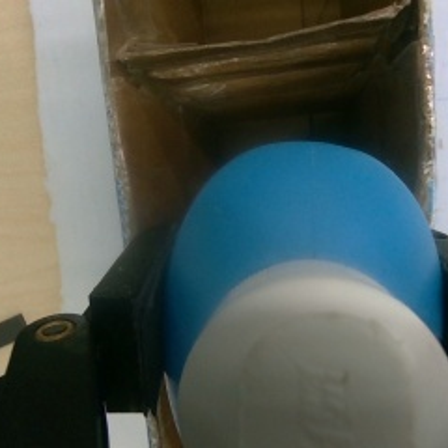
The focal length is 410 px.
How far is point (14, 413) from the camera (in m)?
0.054
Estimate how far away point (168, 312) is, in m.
0.084
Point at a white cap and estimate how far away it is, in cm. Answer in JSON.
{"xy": [318, 370], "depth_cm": 5.5}
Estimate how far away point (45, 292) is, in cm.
34.3
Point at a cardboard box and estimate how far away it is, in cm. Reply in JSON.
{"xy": [236, 75], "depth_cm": 17.6}
